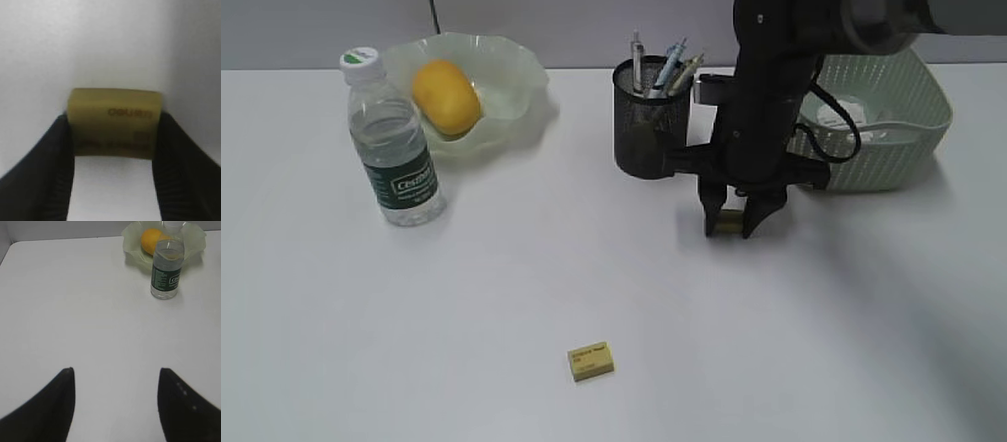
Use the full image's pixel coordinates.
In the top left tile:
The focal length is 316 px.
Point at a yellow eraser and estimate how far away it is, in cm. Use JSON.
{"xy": [114, 108], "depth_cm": 10.5}
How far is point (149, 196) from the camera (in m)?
0.129
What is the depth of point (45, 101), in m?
0.113
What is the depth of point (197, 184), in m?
0.075
